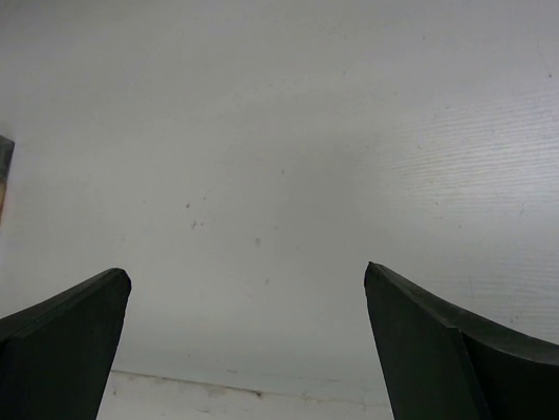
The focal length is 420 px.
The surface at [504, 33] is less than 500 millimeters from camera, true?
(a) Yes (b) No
a

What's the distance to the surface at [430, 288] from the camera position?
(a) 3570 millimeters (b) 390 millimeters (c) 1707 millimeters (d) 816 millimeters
b

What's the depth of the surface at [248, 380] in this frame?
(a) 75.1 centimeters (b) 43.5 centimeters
b

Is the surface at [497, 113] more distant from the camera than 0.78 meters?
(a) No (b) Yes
a

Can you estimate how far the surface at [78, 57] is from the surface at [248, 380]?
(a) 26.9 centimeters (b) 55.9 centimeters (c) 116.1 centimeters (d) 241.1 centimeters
b

